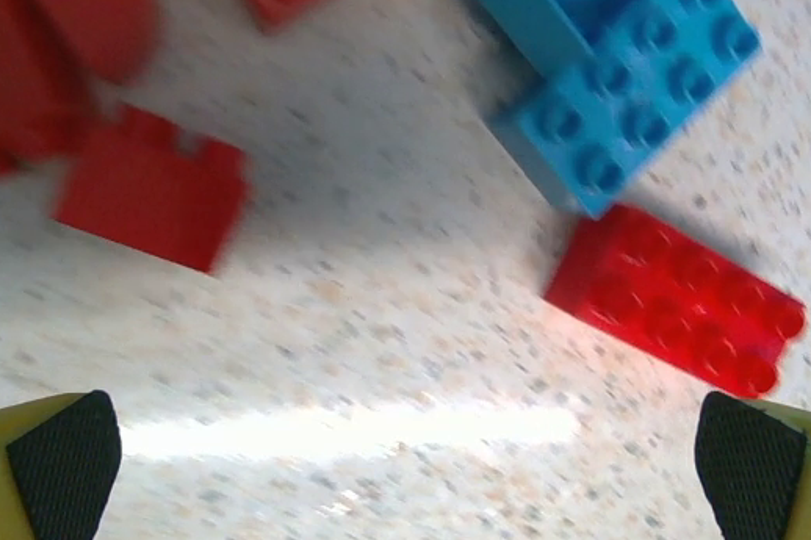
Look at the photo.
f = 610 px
Query: How far does the red lego at pixel column 634, row 276 extend at its longest?
[1] 13.4cm [2] 3.0cm [3] 6.3cm [4] 28.5cm
Result: 3
Query: I'd like to know the width of the red lego at pixel column 634, row 276.
[1] 3.0cm [2] 1.9cm
Result: 1
Query: What depth would a depth sensor at the camera report for the blue brick at pixel column 581, row 135?
[1] 14.1cm [2] 20.9cm [3] 9.5cm
Result: 1
